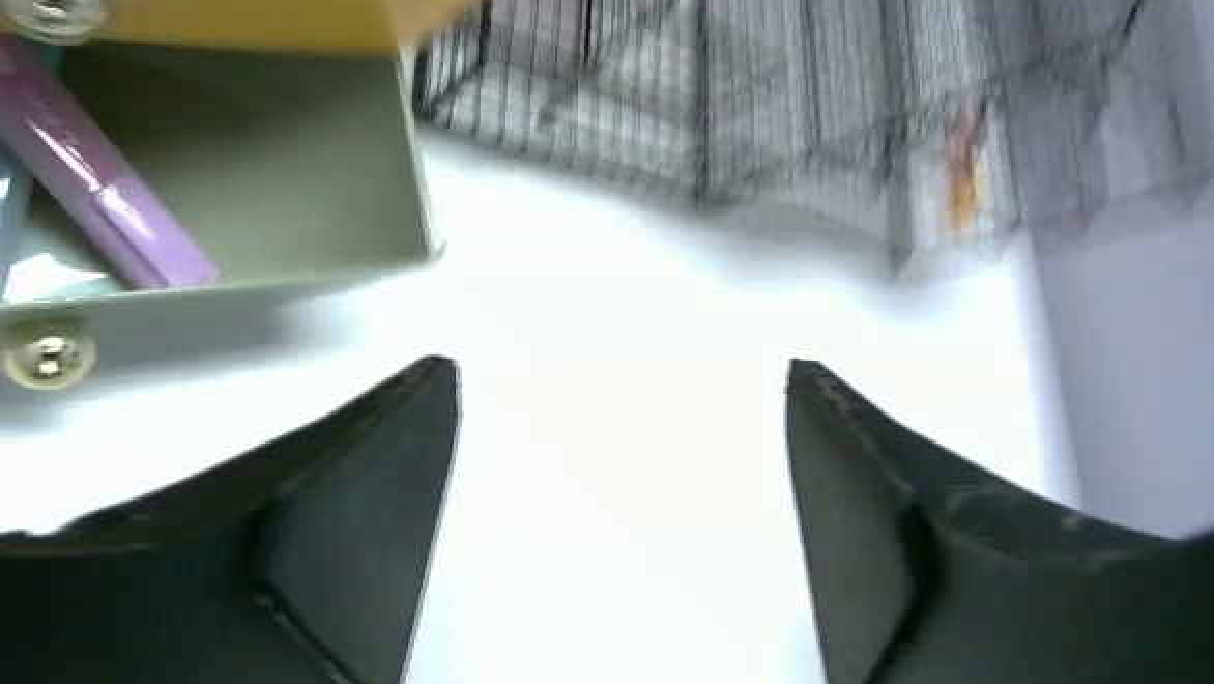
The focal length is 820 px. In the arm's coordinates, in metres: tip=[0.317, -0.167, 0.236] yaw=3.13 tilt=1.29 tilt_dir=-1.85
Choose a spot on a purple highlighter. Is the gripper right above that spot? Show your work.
Purple highlighter: at (48, 131)
Spot straight below the gripper: (242, 457)
Gap right in the picture ~ -0.084 m
Gap up in the picture ~ 0.088 m
Picture right, in the arm's axes = (cos(yaw), sin(yaw)) = (cos(3.13), sin(3.13)) = (-1.000, 0.012)
Picture up, in the arm's axes = (-sin(yaw), cos(yaw)) = (-0.012, -1.000)
Move = gap right * picture right + gap up * picture up = -0.084 * (-1.000, 0.012) + 0.088 * (-0.012, -1.000) = (0.083, -0.089) m
New position = tip + move = (0.317, -0.167) + (0.083, -0.089) = (0.400, -0.256) m
Distance to move = sqrt(0.083**2 + (-0.089)**2) = 0.122 m
Lined up (within 0.02 m)? 0.122 >= 0.02, so no
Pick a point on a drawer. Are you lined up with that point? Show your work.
Drawer: at (282, 158)
Spot straight below the gripper: (242, 457)
Gap right in the picture ~ -0.015 m (as if seen from straight overhead; perspective puts the point's pixel right of the landing spot)
Gap up in the picture ~ 0.102 m
Picture right, in the arm's axes = (cos(yaw), sin(yaw)) = (cos(3.13), sin(3.13)) = (-1.000, 0.012)
Picture up, in the arm's axes = (-sin(yaw), cos(yaw)) = (-0.012, -1.000)
Move = gap right * picture right + gap up * picture up = -0.015 * (-1.000, 0.012) + 0.102 * (-0.012, -1.000) = (0.014, -0.102) m
New position = tip + move = (0.317, -0.167) + (0.014, -0.102) = (0.331, -0.269) m
Distance to move = sqrt(0.014**2 + (-0.102)**2) = 0.103 m
Lined up (within 0.02 m)? 0.103 >= 0.02, so no
